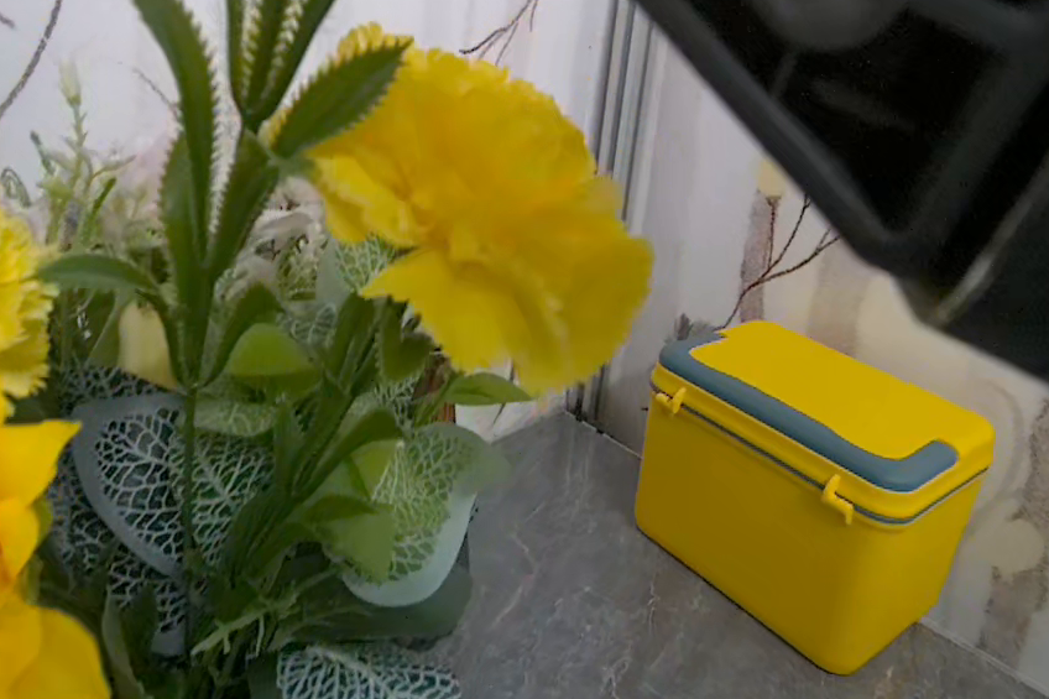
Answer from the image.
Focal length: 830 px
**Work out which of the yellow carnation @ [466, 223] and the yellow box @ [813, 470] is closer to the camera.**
the yellow carnation

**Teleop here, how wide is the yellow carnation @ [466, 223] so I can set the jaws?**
roughly 2.2 inches

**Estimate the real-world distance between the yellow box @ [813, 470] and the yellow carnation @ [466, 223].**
roughly 19.1 inches

